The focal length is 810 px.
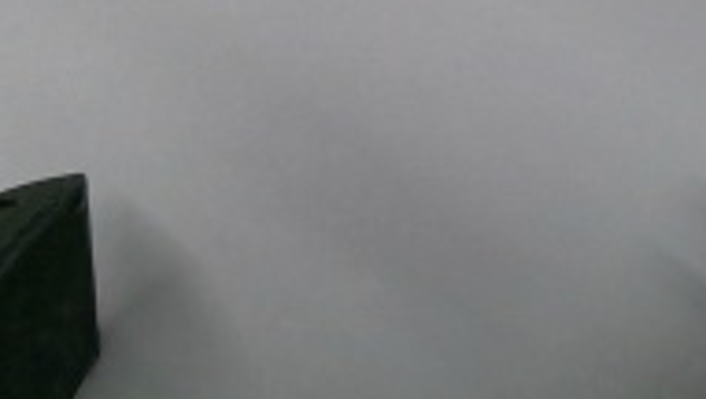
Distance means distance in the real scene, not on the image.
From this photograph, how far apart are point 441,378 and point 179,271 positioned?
3.6 cm

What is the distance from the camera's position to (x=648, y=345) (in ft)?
0.33

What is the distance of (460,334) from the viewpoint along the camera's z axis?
4.02 inches

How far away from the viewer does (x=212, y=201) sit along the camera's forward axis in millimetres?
109

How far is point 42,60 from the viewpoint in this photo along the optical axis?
119 mm

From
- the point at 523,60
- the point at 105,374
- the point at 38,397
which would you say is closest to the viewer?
the point at 38,397

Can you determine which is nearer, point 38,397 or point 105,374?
point 38,397

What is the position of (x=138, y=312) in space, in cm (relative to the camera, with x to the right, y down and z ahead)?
(-2.7, 1.4, 10.2)

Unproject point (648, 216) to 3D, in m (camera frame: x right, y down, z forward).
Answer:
(0.040, 0.002, 0.109)

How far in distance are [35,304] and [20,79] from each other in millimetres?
55

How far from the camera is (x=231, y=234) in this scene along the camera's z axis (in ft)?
0.35

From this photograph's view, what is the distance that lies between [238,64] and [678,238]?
6.6 centimetres

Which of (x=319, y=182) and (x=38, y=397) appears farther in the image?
(x=319, y=182)

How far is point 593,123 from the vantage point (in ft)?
0.38

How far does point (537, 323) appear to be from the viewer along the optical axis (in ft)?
0.34

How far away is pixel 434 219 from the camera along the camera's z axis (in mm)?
109

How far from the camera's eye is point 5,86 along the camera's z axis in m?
0.12

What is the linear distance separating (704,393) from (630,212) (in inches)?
0.97

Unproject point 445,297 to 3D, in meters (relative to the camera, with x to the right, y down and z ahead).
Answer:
(0.012, 0.012, 0.104)

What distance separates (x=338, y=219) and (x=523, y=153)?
0.03 m

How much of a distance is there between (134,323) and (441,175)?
45mm

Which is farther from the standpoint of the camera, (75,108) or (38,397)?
(75,108)

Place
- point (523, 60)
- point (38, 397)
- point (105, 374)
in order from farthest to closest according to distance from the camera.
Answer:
point (523, 60), point (105, 374), point (38, 397)
